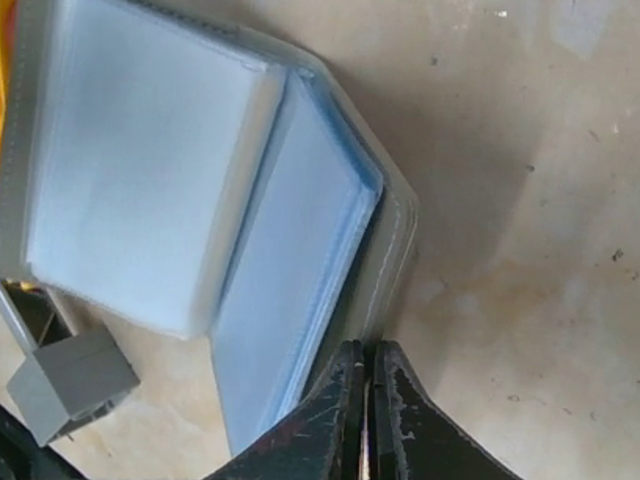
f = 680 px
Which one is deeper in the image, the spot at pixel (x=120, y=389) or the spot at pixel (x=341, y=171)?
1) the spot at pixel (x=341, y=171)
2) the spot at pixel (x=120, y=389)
2
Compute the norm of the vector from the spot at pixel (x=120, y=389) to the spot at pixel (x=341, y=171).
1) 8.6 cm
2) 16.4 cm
2
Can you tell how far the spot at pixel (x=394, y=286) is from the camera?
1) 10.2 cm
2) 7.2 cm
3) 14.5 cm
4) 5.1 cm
3
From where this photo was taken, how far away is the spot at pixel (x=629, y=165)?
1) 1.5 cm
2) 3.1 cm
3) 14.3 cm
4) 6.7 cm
3
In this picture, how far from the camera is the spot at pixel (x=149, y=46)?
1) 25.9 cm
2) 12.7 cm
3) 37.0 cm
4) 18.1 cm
4
